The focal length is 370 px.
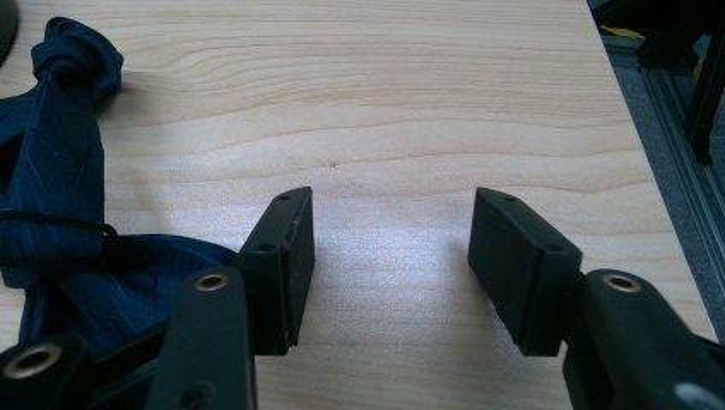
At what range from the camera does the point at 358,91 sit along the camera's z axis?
0.143 m

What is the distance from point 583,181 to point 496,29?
81 millimetres

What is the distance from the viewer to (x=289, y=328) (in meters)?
0.075

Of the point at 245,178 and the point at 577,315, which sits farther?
the point at 245,178

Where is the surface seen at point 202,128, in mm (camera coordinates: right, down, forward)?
(-57, -28, 134)

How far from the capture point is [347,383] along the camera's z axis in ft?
0.308

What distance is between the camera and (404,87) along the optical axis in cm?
14.4

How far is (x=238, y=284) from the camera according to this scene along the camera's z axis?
66 millimetres

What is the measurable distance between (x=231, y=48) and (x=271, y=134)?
0.052m

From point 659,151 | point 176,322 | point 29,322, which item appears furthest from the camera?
point 659,151

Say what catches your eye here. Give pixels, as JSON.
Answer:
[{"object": "bow tie", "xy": [65, 197]}]

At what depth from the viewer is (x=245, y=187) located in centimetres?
12.1

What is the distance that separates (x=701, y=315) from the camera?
103 millimetres

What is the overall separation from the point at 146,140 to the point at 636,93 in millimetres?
1413

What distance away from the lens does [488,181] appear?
0.124 metres

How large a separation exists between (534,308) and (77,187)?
4.13 inches

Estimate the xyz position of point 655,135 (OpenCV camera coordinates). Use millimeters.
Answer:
(845, -202, 1054)

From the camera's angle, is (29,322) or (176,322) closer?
(176,322)
